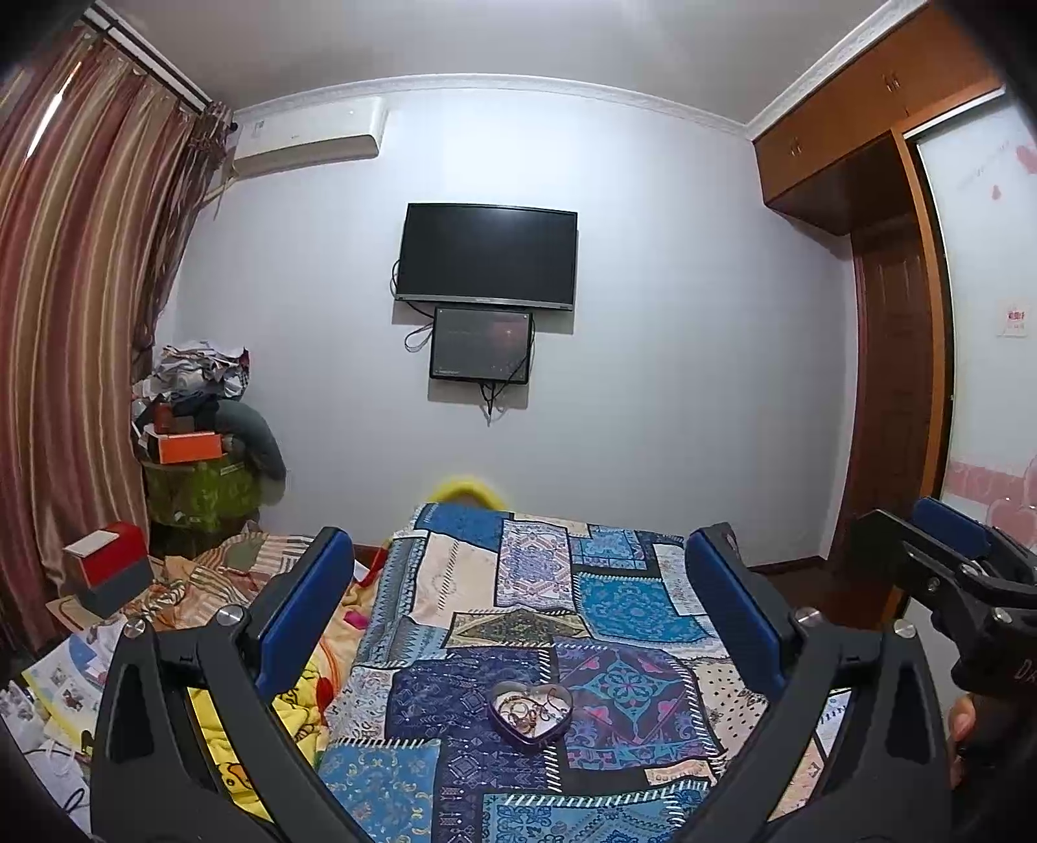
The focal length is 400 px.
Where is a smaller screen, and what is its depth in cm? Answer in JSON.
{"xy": [481, 342], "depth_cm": 156.2}
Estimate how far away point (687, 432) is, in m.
1.715
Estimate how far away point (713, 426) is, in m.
1.720
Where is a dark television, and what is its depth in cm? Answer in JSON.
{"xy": [487, 255], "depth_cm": 153.5}
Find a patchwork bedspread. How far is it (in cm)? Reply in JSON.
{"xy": [623, 597], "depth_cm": 80.4}
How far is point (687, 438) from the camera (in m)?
1.718
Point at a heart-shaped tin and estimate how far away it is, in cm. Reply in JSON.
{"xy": [530, 707], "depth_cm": 38.0}
